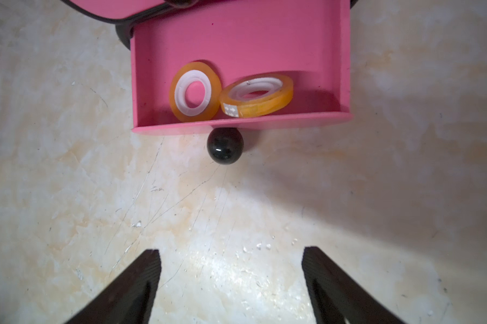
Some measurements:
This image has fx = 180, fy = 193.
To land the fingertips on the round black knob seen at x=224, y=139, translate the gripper 4 mm left, 38 mm up and 69 mm forward.
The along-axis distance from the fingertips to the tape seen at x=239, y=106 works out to 60 mm.
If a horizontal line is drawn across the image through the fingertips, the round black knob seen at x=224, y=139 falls above it.
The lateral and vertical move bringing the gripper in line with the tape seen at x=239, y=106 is 6 mm right and 64 mm up.
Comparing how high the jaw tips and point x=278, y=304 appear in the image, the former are higher.
